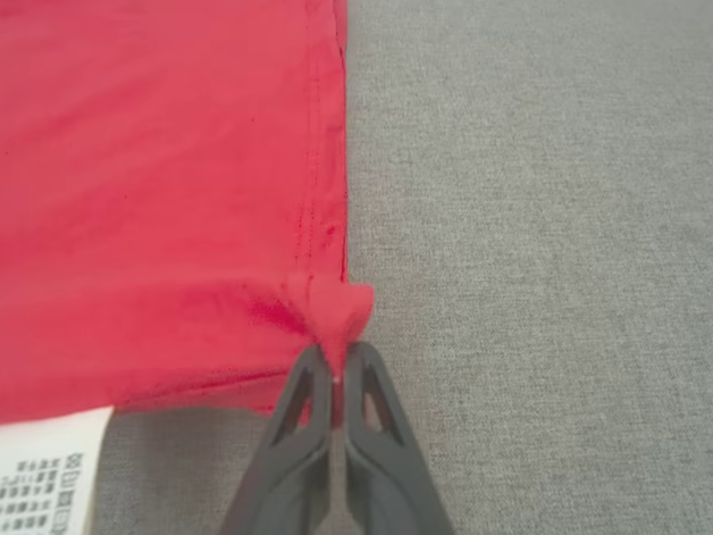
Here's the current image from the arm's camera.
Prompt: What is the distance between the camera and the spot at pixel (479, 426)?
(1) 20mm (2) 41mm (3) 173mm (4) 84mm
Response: (3)

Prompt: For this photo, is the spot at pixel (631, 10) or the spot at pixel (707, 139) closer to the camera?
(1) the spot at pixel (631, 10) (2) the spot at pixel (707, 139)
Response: (2)

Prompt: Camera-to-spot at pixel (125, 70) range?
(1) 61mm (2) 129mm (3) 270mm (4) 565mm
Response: (3)

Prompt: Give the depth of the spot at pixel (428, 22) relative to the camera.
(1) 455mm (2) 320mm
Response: (2)

